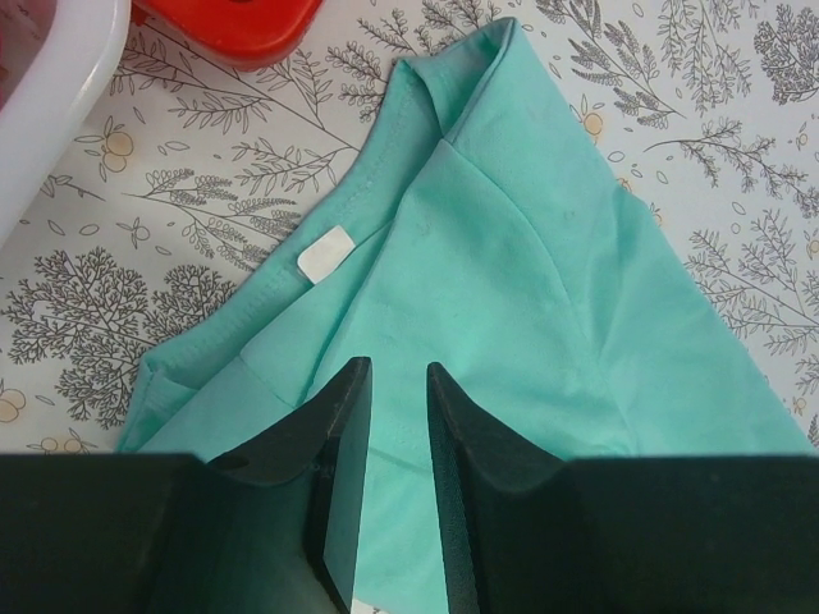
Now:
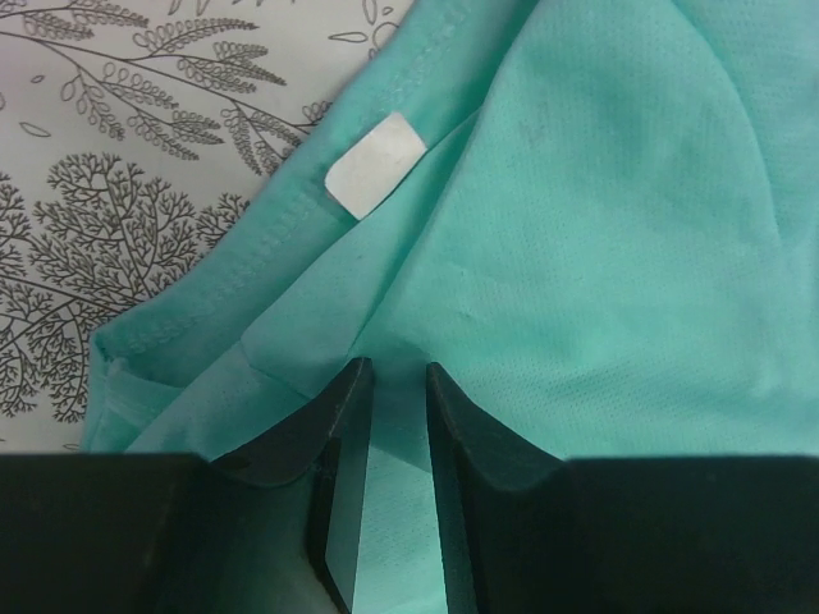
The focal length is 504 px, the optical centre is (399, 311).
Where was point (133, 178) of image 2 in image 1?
[187, 263]
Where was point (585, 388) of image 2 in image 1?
hidden
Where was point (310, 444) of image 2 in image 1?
on the gripper
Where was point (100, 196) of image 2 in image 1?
[165, 273]
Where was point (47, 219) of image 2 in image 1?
[130, 284]
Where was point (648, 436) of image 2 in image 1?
hidden
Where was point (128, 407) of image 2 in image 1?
[160, 407]
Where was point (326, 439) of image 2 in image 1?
on the gripper
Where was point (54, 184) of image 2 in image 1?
[138, 264]
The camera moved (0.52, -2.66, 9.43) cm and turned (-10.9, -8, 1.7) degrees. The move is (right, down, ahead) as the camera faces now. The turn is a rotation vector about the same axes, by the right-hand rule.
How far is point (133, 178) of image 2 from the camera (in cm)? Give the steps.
Match in image 1: (187, 263)
Lens distortion: small
Without the rotation = (187, 263) rotated by (10.9, 8, -1.7) degrees = (257, 173)
Disparity in x = 257 - 133 = 124 px
Pixels from centre = 257 - 399 = -142 px
Depth = (focal length × move right - pixels from centre × move ahead) / disparity = (504 × 0.52 - (-142) × 9.43) / 124 = (262.08 - (-1339.06)) / 124 = 1601.14 / 124 = 12.9 cm
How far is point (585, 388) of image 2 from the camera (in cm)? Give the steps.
Match in image 1: hidden, so can't triangulate
Estimated depth ≈ 16.4 cm
